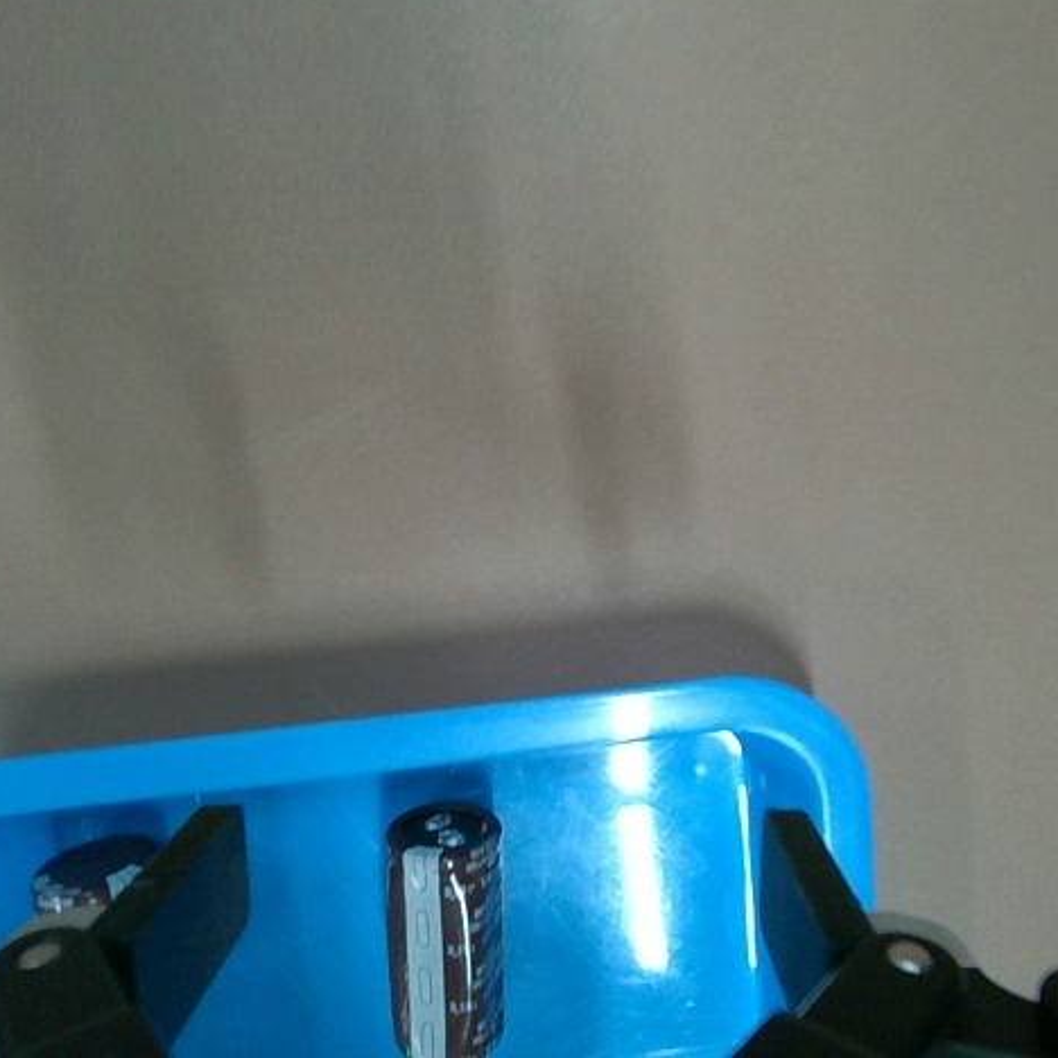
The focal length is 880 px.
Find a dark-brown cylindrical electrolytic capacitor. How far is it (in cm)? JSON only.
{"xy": [444, 905], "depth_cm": 21.6}
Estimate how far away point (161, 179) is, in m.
0.21
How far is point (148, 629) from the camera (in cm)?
23.3
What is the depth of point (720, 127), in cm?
22.0
